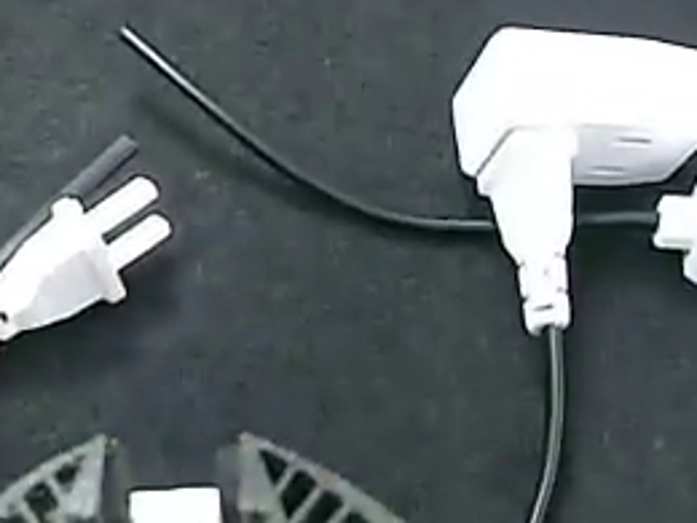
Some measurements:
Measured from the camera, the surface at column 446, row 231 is 10 inches away.
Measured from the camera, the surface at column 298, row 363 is 9 inches away.
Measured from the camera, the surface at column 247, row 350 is 9 inches away.
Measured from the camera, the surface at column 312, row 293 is 10 inches away.
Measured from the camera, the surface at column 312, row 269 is 10 inches away.
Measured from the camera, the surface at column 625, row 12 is 12 inches away.
